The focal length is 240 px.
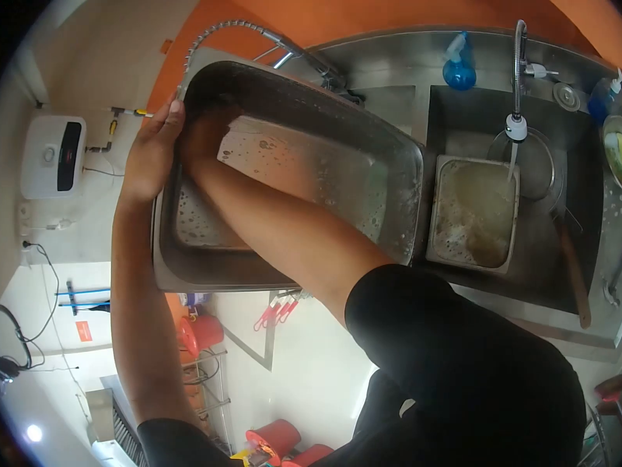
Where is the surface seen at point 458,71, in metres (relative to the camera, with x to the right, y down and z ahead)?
(0.331, -0.381, 0.377)

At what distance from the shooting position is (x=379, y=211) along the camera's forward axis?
0.602 meters

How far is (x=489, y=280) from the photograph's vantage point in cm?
68.5

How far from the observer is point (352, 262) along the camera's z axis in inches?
8.85

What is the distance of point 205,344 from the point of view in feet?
8.693

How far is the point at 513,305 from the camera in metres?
0.375

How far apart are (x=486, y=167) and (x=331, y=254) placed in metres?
0.632

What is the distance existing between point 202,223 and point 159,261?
17.7 centimetres

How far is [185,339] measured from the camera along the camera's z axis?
241.1 centimetres

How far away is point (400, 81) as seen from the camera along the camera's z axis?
590mm

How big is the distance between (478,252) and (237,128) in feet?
2.283

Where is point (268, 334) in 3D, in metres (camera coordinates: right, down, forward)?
(-0.410, 0.948, 2.080)

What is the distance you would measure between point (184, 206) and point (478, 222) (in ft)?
2.408

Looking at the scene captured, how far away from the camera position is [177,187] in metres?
0.363

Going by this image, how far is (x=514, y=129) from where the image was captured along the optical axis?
294 millimetres

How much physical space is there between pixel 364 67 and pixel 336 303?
712 mm

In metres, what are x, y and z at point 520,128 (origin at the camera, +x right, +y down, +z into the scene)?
(0.387, -0.203, 0.282)

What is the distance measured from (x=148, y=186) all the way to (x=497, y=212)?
782 millimetres
